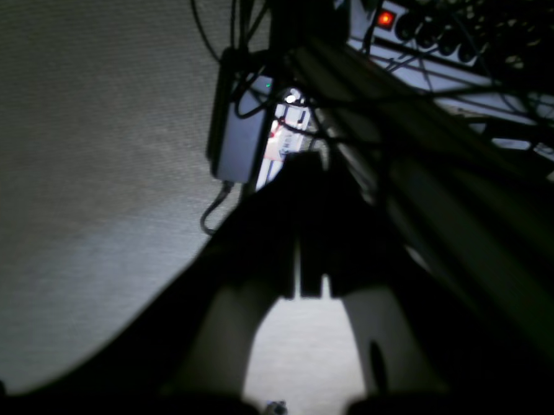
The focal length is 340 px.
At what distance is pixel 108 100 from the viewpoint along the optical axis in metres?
0.570

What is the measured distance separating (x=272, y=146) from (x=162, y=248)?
0.348 metres

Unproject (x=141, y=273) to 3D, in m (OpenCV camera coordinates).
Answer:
(-0.297, 0.146, 0.781)

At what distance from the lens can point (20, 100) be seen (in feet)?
1.837

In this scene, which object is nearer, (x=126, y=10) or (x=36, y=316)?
(x=126, y=10)

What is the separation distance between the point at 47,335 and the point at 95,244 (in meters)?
0.324

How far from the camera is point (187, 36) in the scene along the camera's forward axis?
1.731 feet

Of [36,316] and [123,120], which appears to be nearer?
[123,120]

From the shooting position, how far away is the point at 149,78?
0.556m

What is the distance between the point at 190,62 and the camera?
54.7 centimetres

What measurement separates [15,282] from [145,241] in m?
0.286

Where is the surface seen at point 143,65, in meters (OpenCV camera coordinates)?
(-0.203, -0.220, 0.545)

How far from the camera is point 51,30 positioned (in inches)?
20.17

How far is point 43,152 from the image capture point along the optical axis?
1.996 feet

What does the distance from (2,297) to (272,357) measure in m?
0.662

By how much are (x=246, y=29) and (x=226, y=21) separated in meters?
0.031

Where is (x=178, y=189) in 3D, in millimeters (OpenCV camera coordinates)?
(-186, -34, 671)

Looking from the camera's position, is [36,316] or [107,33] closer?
[107,33]

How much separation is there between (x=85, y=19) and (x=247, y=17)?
0.748ft

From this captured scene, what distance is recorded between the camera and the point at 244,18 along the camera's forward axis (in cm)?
51.4

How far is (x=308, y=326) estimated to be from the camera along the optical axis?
3.061 ft
